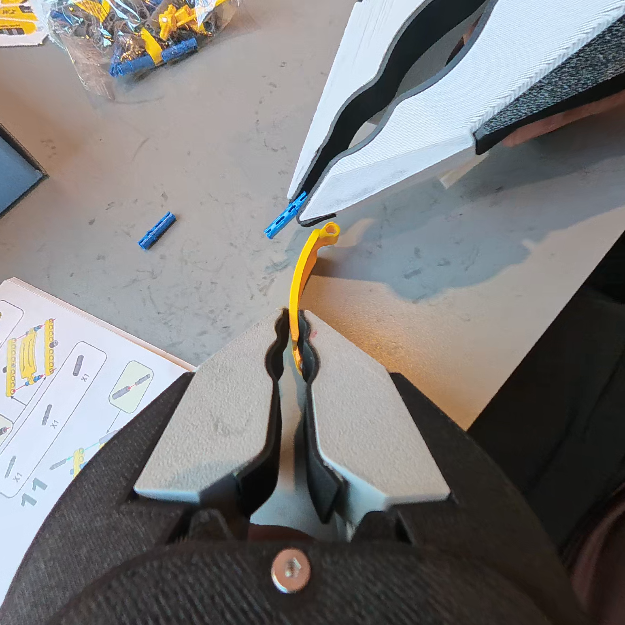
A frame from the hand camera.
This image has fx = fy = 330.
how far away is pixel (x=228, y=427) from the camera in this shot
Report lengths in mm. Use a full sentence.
Along the camera's viewing axis, pixel (x=228, y=427) is 74 millimetres out.
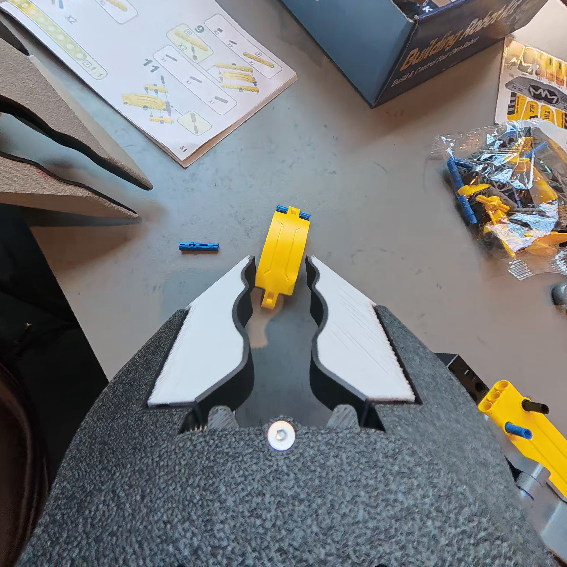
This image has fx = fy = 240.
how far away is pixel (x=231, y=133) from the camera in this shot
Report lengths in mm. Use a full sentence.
Along the camera's viewing axis, pixel (x=231, y=133) is 177 millimetres out.
